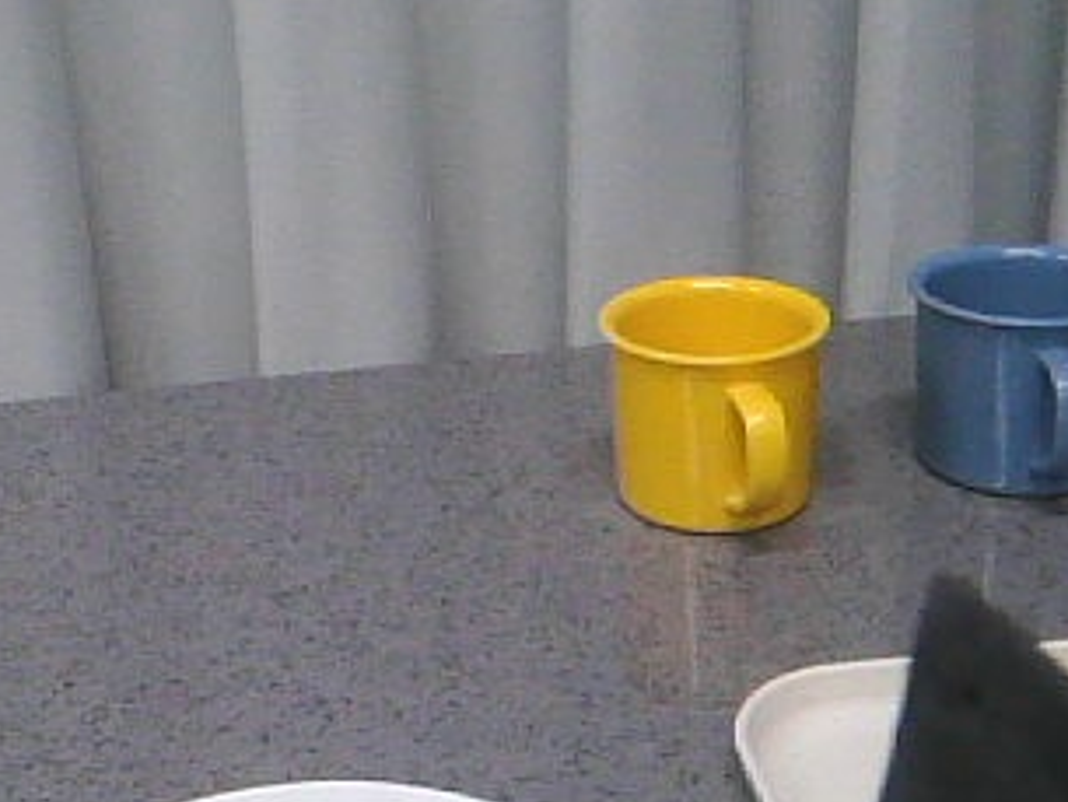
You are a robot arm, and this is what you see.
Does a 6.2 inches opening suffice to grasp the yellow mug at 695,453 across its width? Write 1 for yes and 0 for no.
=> 1
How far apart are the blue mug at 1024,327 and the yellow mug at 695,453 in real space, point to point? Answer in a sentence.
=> The Euclidean distance from the blue mug at 1024,327 to the yellow mug at 695,453 measures 4.4 inches.
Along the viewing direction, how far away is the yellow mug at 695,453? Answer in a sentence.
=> In camera coordinates, the yellow mug at 695,453 has a depth of 22.3 inches.
